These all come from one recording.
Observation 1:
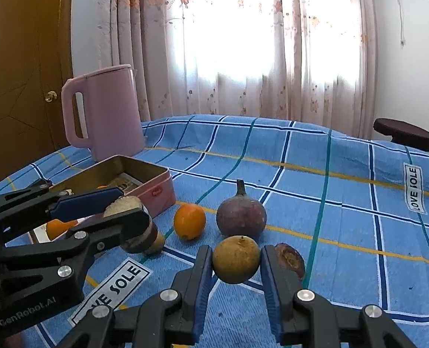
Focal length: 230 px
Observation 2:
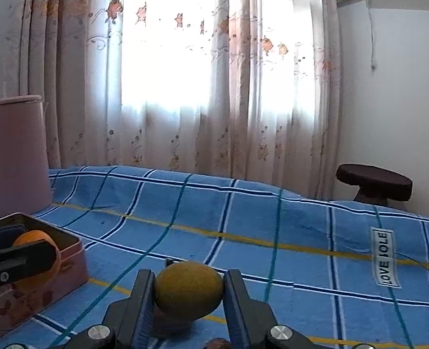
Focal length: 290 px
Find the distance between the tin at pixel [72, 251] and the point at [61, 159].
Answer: About 94.1cm
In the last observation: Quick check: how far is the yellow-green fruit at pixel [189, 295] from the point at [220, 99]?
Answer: About 142.0cm
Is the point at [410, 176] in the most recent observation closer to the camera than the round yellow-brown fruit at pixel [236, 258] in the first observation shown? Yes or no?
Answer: No
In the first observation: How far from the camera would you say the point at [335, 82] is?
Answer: About 164.4cm
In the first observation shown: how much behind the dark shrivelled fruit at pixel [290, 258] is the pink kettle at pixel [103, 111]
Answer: About 28.0cm
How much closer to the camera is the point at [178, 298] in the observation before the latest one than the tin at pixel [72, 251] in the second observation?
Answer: 18.0cm
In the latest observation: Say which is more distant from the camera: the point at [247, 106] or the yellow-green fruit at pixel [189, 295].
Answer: The point at [247, 106]
